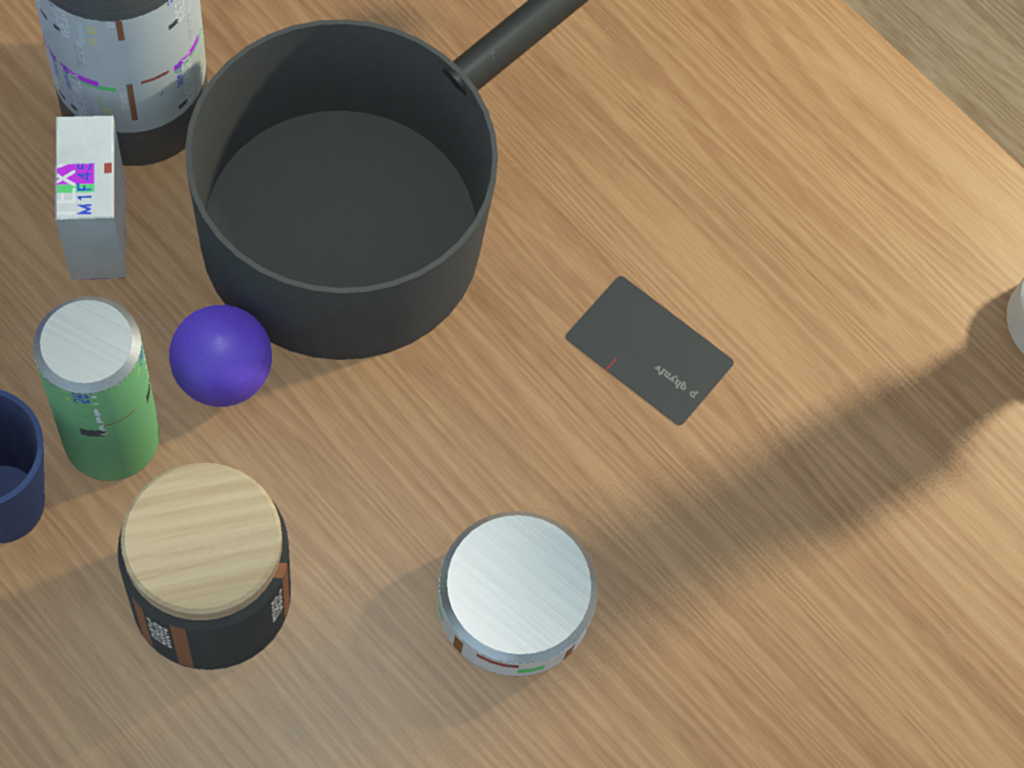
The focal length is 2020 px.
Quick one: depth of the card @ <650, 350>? 117.5 cm
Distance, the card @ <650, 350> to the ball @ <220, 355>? 25.2 cm
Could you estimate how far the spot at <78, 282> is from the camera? 116.1 cm
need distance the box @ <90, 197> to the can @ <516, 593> 31.5 cm
